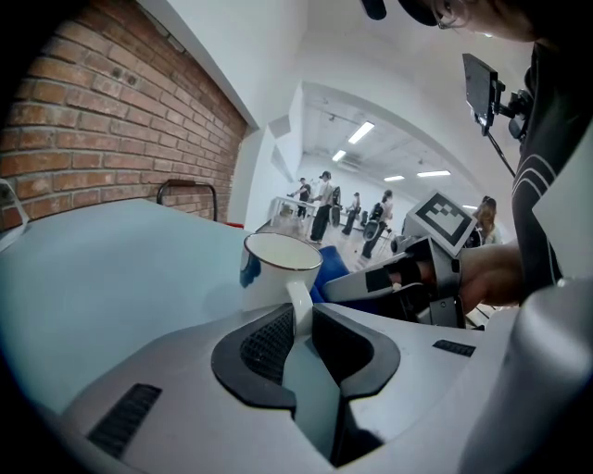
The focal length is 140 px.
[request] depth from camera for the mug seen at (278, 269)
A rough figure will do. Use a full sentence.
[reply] The z-distance from the camera to the mug seen at (278, 269) is 11 centimeters.
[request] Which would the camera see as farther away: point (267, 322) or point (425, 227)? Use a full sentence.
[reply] Out of point (267, 322) and point (425, 227), the one further from the camera is point (425, 227).
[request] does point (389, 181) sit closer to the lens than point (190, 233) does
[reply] no
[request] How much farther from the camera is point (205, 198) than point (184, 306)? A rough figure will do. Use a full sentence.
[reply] From the viewpoint, point (205, 198) is farther than point (184, 306) by approximately 78 centimeters.
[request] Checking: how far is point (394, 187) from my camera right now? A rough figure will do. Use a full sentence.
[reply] The depth of point (394, 187) is 485 centimeters.
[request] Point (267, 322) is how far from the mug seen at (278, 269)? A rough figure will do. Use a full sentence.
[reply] Taking depth into account, the mug seen at (278, 269) and point (267, 322) are 4 centimeters apart.
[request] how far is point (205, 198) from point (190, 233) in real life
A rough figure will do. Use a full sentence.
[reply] A string stretched from point (190, 233) to point (205, 198) would measure 80 centimeters.
